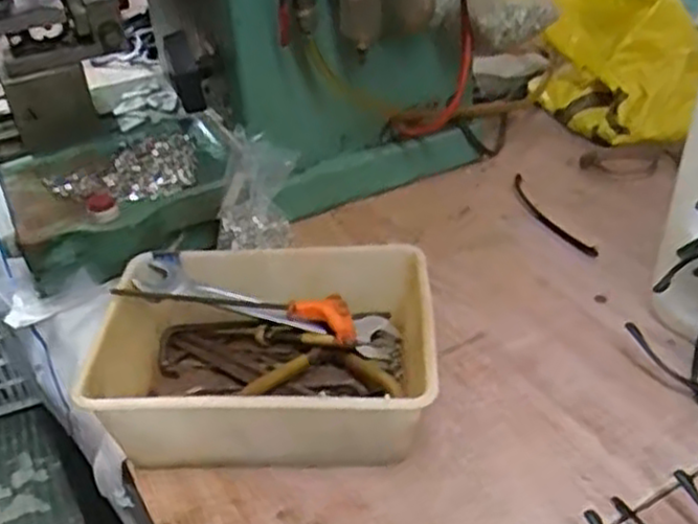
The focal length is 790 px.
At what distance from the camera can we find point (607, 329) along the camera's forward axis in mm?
556

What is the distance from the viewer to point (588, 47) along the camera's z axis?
795 mm

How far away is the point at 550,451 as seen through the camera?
472 millimetres

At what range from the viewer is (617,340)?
0.546 metres

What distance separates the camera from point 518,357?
1.771 feet

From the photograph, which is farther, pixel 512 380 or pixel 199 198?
pixel 199 198

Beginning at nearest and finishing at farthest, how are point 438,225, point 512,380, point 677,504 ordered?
point 677,504 → point 512,380 → point 438,225

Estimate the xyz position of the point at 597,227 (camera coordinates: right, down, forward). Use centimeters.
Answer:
(20.6, -2.9, 66.3)

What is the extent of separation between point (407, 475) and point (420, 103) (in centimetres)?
36.7

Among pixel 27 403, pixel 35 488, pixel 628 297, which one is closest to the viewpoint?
pixel 628 297

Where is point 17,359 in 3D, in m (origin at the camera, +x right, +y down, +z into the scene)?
(-0.629, 0.185, 1.476)

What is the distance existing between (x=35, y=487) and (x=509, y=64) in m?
1.103

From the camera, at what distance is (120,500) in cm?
50.2

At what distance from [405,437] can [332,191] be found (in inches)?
12.22

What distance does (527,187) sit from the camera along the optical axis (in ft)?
2.373

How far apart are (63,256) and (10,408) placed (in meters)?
1.101

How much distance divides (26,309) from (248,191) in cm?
19.5

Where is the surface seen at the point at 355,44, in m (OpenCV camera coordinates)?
(0.005, -0.169, 0.613)

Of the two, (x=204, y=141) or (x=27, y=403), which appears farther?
(x=27, y=403)

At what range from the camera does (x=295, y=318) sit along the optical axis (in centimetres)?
52.9

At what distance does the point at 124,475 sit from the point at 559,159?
0.492 m

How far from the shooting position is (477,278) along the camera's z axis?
608mm

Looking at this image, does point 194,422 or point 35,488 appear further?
point 35,488
